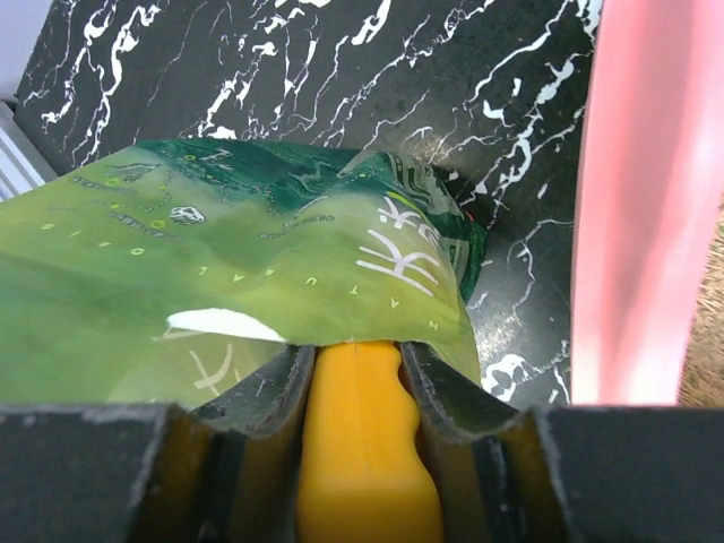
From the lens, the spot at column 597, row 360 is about 8.2 inches away.
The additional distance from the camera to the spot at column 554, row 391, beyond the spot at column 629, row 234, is 5.0 inches.
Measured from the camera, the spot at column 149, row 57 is 15.5 inches away.
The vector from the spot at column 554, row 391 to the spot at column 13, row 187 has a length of 23.1 inches.
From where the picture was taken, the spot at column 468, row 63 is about 11.6 inches away.
